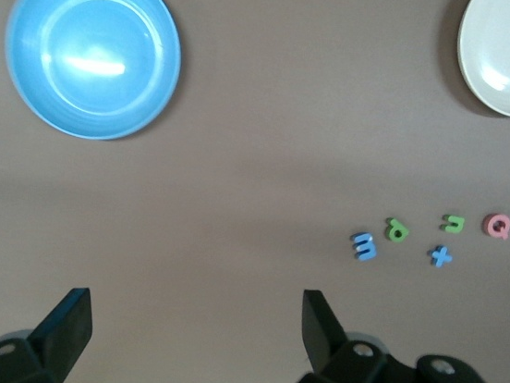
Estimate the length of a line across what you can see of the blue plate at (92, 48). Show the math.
Physical size: about 20.1 cm
Edge pixels: (6, 50), (180, 50)
Apparent size = 180 - 6 = 174 px
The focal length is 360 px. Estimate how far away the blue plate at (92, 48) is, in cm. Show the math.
Depth = focal length * physical size / apparent size = 360 * 20.1 / 174 = 41.6 cm
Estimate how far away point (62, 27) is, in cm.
43.1
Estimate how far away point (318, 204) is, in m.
0.49
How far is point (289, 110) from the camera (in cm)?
46.3
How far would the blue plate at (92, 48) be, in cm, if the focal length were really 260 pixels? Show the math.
Depth = focal length * physical size / apparent size = 260 * 20.1 / 174 = 30.0 cm
